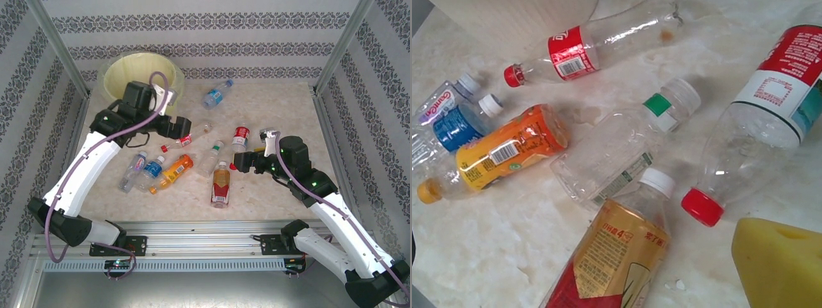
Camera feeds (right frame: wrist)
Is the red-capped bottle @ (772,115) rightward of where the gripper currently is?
yes
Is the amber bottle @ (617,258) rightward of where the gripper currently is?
yes
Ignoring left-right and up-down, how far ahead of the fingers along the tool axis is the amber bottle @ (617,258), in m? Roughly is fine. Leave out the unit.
0.11
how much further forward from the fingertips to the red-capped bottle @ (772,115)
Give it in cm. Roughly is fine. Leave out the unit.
16
